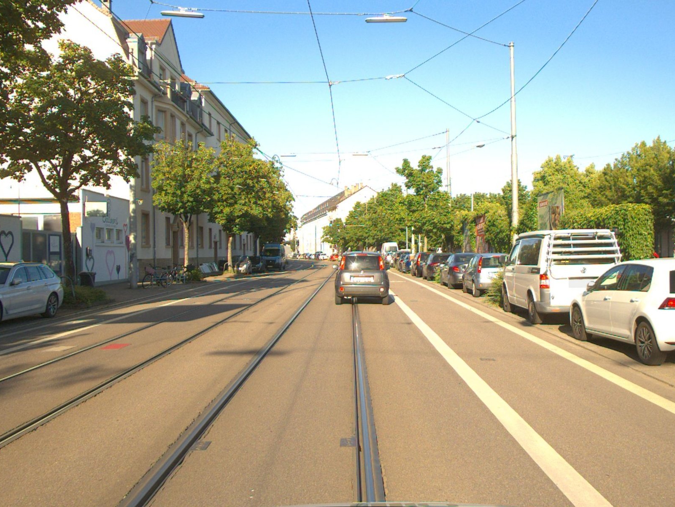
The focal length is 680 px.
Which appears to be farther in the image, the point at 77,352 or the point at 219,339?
the point at 219,339

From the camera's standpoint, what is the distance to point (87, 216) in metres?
30.9

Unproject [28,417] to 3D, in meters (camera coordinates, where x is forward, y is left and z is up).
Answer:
(6.80, 3.02, -1.52)

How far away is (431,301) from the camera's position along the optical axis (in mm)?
21350

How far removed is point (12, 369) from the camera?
9784 millimetres

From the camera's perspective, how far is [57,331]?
15307 millimetres

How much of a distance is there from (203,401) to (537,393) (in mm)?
3709

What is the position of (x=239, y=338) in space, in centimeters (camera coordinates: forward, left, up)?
(1251, 178, -147)

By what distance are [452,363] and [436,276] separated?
24.9 meters

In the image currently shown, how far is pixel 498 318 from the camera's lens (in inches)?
644

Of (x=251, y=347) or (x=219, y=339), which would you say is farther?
(x=219, y=339)

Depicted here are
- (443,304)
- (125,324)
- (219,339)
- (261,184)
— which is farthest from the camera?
(261,184)

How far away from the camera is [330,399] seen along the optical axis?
7.17 metres

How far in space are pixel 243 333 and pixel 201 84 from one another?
19.8 ft

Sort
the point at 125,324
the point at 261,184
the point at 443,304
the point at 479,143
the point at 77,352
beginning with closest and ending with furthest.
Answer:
the point at 77,352
the point at 125,324
the point at 443,304
the point at 479,143
the point at 261,184

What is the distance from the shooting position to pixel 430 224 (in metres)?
47.0

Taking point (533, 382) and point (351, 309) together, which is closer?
point (533, 382)

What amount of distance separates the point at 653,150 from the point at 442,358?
5589 centimetres

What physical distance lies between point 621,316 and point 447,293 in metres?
15.2

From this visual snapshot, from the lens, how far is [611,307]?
35.6ft

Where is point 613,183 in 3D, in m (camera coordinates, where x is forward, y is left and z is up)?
(62.92, -25.93, 6.29)

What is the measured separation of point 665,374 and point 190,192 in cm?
3125

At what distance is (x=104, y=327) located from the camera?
1554 centimetres
